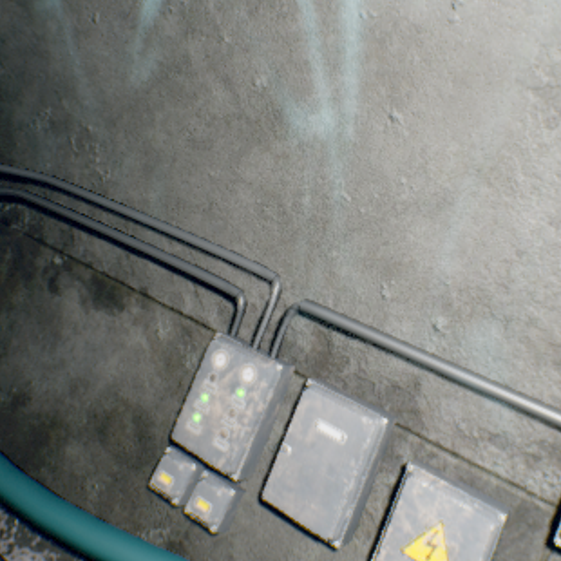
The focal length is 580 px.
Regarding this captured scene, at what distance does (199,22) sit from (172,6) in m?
0.13

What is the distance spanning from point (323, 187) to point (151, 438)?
1.16 metres

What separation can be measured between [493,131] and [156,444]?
5.41 feet

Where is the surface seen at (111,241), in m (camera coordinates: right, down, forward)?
(-0.69, -0.18, 2.51)

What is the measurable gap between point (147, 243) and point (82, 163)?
1.79 feet

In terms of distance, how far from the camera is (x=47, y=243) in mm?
2681

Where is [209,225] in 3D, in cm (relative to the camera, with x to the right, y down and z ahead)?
(-26, -22, 225)

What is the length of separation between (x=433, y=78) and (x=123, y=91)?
132 centimetres

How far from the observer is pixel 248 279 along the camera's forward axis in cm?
217

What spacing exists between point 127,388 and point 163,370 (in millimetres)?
174

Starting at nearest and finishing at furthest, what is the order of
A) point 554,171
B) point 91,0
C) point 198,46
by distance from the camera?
1. point 554,171
2. point 198,46
3. point 91,0

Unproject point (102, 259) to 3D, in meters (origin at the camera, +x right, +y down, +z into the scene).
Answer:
(-0.74, -0.10, 2.53)

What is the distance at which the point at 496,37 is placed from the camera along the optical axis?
1432mm

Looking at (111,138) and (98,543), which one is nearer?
(98,543)

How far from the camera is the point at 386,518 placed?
1.85m

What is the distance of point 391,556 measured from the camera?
5.52ft

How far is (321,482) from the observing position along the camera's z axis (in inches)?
71.5

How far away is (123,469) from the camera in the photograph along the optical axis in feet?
7.66

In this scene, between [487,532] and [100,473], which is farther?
[100,473]

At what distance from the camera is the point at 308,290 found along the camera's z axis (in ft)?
6.68

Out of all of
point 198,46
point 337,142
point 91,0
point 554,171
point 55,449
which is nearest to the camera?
point 554,171

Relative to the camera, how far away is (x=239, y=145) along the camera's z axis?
6.90 feet

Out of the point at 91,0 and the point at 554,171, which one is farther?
the point at 91,0
